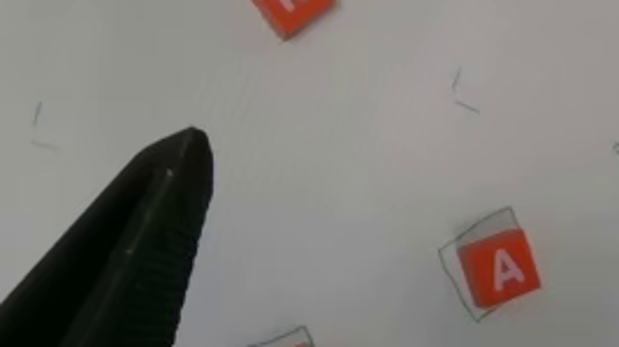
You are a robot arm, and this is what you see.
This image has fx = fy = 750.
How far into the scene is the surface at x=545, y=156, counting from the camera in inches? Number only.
14.0
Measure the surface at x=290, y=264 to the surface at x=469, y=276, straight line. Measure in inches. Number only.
3.2
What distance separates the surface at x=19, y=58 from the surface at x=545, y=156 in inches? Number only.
9.4
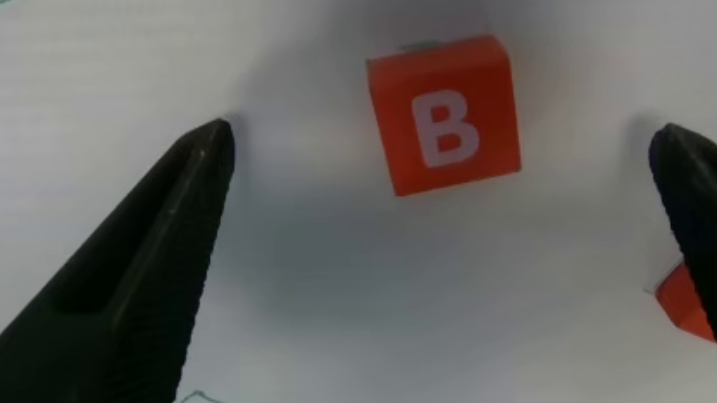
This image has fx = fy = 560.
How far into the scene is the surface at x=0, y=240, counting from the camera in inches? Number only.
5.9
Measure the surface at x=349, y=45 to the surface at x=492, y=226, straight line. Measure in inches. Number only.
2.5
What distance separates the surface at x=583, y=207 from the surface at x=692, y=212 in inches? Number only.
1.8
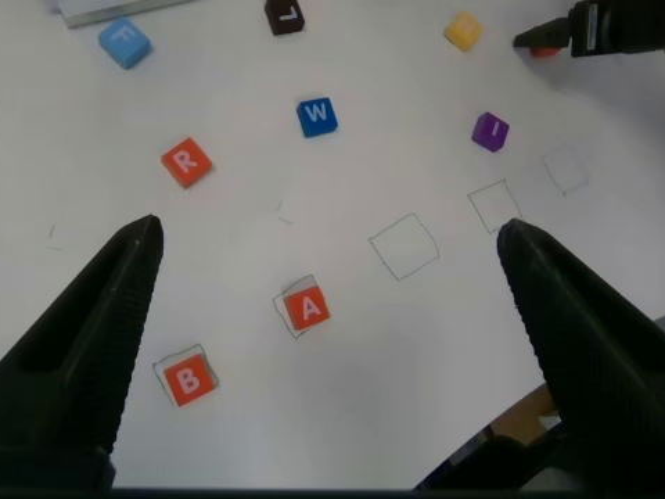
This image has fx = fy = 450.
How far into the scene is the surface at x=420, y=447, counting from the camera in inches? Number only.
15.9
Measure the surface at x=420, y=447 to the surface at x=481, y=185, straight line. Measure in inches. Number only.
10.4
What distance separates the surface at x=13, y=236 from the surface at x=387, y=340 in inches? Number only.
12.6
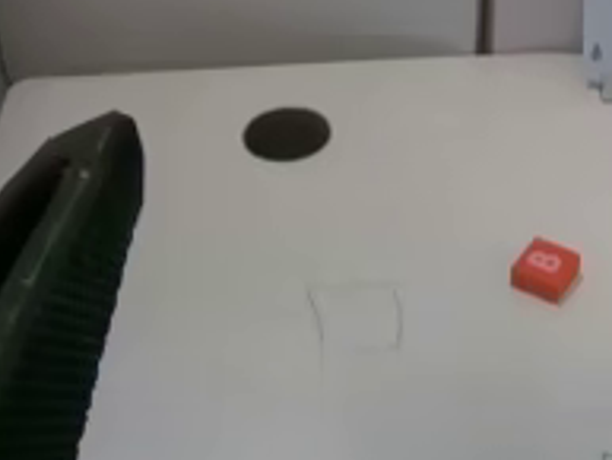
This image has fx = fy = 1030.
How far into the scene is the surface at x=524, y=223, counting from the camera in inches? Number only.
24.3
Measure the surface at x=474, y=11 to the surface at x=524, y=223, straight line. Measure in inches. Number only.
7.4
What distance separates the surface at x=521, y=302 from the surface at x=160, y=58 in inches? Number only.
13.7
